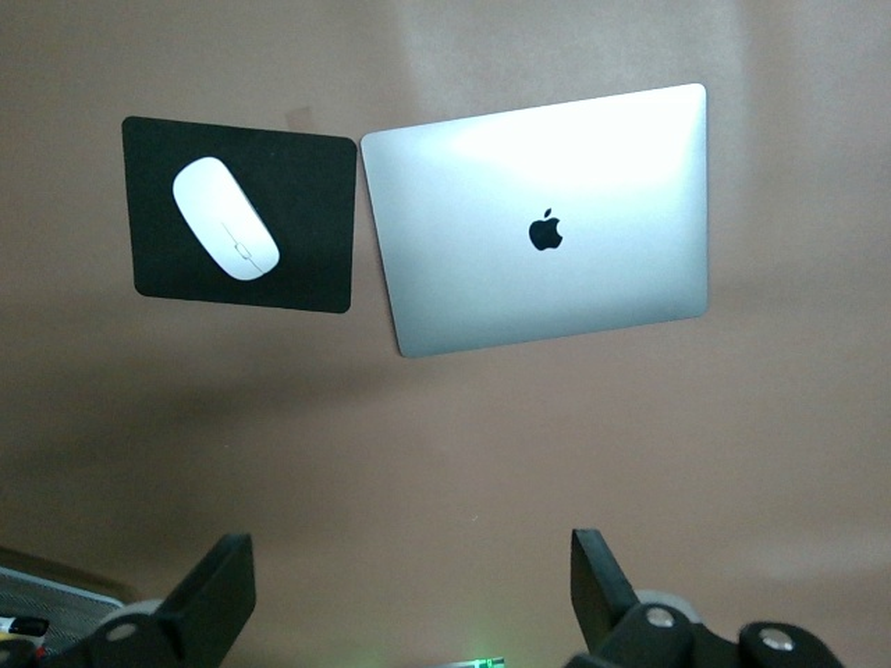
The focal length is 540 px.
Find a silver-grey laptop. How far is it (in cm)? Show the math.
Pixel: (543, 221)
Opposite edges: (381, 247), (705, 198)
Apparent size = √((705 - 381)² + (247 - 198)²) = 328 px
Physical size ≈ 30.1 cm
Distance from the camera = focal length · physical size / apparent size = 540 · 30.1 / 328 = 49.6 cm
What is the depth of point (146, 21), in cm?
44.5
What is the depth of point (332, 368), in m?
0.540
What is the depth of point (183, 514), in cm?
58.9
